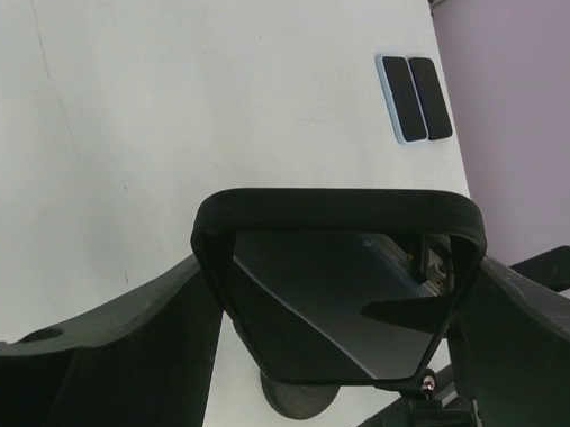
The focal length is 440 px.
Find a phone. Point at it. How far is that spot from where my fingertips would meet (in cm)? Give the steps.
Where the fingertips would meet: at (342, 244), depth ≈ 14.9 cm
Phone: at (395, 75), depth ≈ 72.1 cm
Forward = object depth - fingertip depth = 72.1 - 14.9 = 57.2 cm
Right of the fingertips ≈ 8.0 cm
Down from the fingertips ≈ -20.9 cm
Straight-line distance = sqrt(forward^2 + right^2 + down^2) = sqrt(57.2^2 + 8.0^2 + (-20.9)^2) = 61.4 cm
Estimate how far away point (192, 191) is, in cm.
44.8
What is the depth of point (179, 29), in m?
0.470
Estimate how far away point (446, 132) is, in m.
0.805
